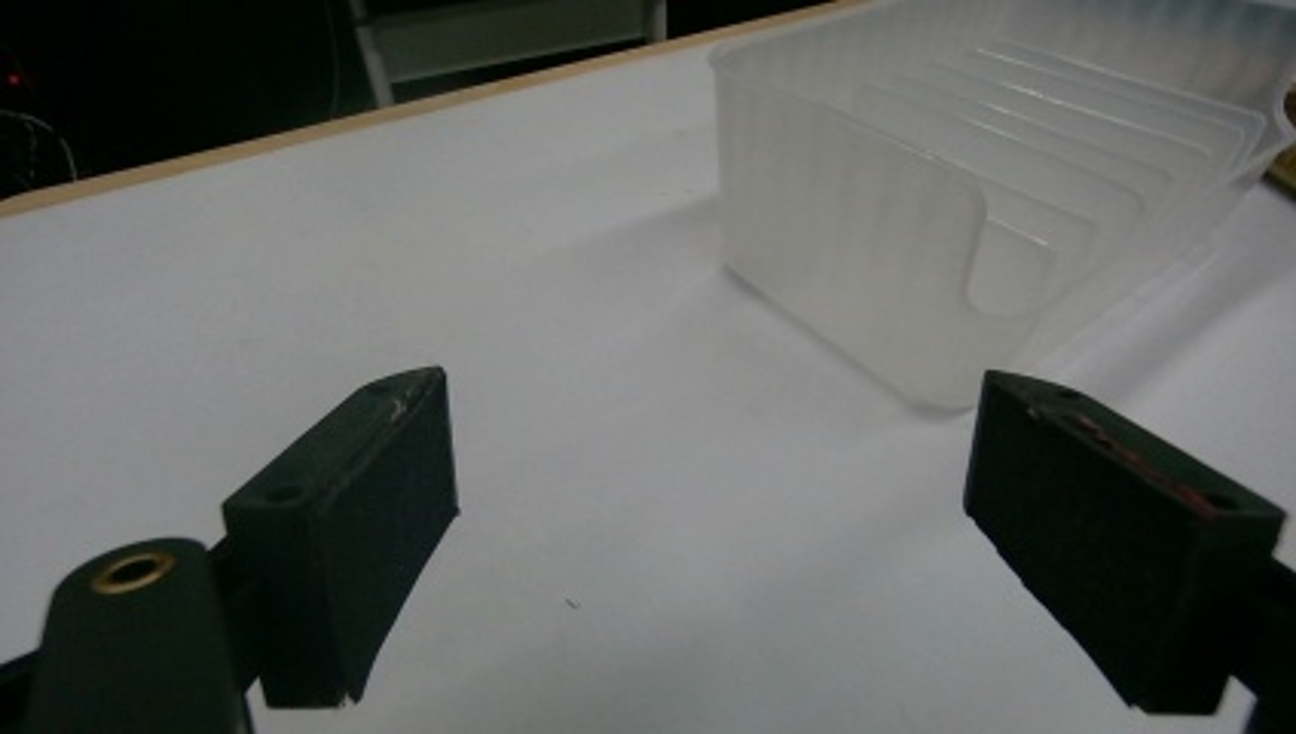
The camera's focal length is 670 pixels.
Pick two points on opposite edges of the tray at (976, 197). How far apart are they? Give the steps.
True span ~ 22.8 cm
Edge pixels: (722, 204), (1236, 204)
Apparent span = 1236 - 722 = 514 px
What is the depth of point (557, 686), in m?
0.172
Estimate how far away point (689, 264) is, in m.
0.309
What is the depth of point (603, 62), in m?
0.509
